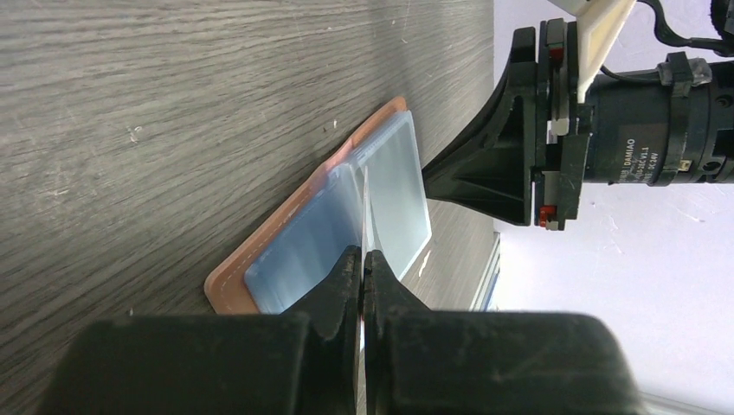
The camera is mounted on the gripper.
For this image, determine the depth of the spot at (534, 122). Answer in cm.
The spot at (534, 122) sits about 17.3 centimeters away.
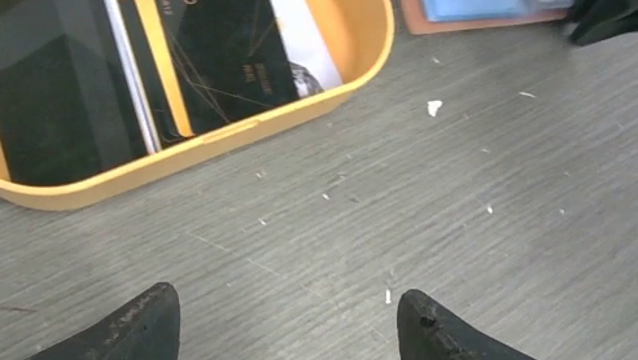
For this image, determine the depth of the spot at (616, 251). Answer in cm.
The spot at (616, 251) sits about 33.1 centimeters away.
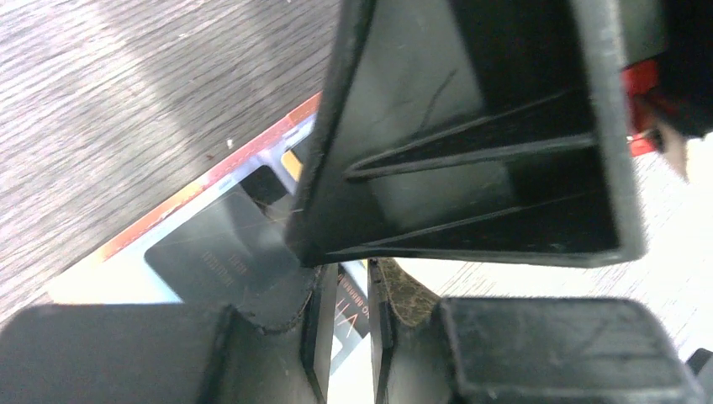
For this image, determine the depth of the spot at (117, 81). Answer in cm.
The spot at (117, 81) sits about 12.4 centimeters away.
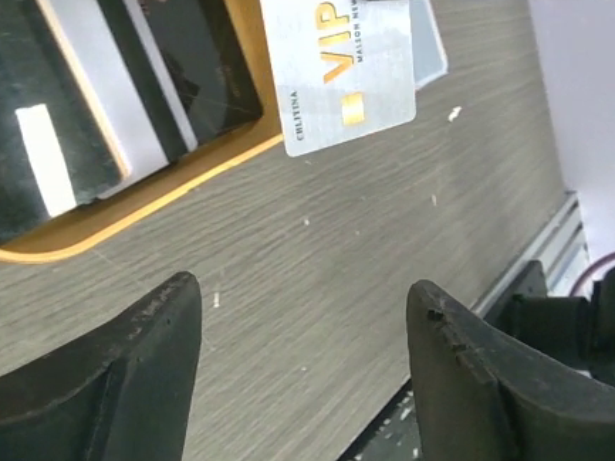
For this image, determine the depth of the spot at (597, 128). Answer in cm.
The spot at (597, 128) sits about 73.1 centimeters away.
